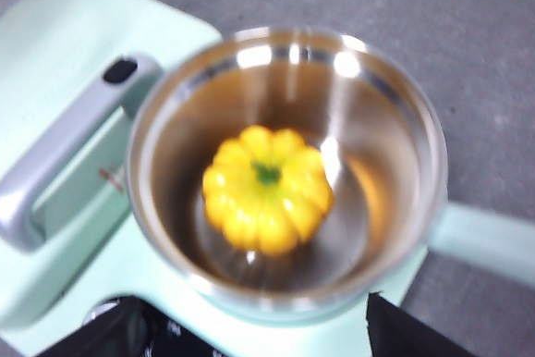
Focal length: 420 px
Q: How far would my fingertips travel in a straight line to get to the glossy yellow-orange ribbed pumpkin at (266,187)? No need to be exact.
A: About 12 centimeters
